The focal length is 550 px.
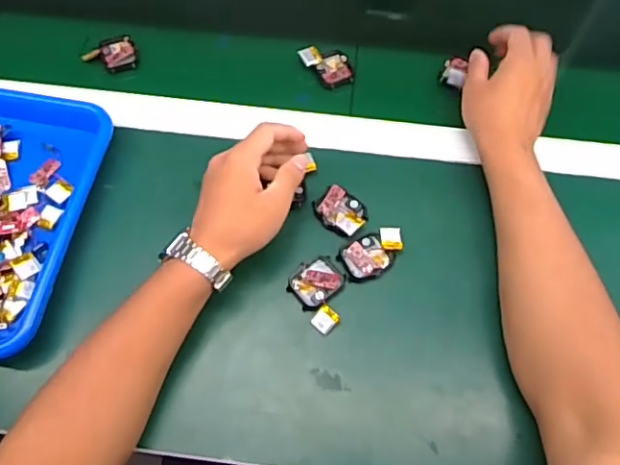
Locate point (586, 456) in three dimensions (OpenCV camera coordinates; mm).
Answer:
(185, 150, 366)

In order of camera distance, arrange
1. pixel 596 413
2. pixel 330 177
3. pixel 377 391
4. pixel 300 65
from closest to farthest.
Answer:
pixel 596 413
pixel 377 391
pixel 330 177
pixel 300 65

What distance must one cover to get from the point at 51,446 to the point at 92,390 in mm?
43

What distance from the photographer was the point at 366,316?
1.558ft

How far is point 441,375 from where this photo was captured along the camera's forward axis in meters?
0.46

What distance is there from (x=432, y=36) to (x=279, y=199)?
92.9 centimetres

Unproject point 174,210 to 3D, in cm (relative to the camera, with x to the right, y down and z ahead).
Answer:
(-14.3, -2.3, 57.8)

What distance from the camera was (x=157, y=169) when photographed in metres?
0.56

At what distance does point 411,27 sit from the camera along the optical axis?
4.013 ft

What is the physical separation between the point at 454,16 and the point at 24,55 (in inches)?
35.82

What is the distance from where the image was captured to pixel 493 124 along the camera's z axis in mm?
486

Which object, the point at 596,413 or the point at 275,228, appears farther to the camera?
the point at 275,228

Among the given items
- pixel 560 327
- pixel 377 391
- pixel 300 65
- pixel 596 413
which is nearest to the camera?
pixel 596 413

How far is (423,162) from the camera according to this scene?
0.53 m

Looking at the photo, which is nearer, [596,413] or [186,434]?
[596,413]

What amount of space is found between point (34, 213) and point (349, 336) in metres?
0.30

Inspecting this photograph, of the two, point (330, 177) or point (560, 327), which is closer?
point (560, 327)

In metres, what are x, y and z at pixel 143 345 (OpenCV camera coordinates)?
(-0.124, 0.084, 0.407)

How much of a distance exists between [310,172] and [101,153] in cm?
19.6

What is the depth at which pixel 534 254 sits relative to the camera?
17.47 inches

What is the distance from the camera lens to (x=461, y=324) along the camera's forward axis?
46.6 centimetres

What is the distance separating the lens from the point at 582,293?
418mm

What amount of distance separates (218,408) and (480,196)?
0.966 feet
